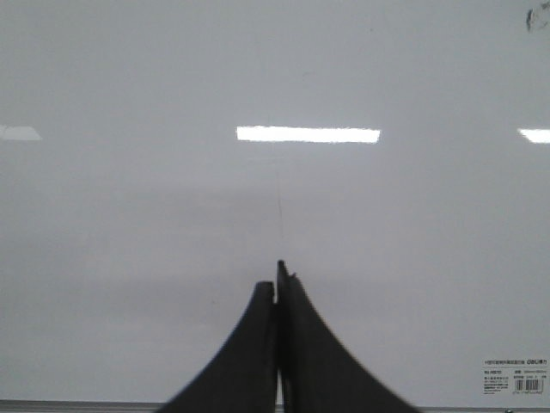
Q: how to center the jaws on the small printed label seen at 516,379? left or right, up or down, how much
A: right 18.6 cm; down 17.9 cm
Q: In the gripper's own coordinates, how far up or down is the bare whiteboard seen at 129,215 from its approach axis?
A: down 5.5 cm
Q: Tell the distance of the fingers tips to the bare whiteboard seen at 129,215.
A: approx. 23.3 cm
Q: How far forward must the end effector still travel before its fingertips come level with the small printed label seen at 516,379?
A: approx. 16.4 cm
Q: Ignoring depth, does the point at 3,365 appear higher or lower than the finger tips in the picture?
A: lower
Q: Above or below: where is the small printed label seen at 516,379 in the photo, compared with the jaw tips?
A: below
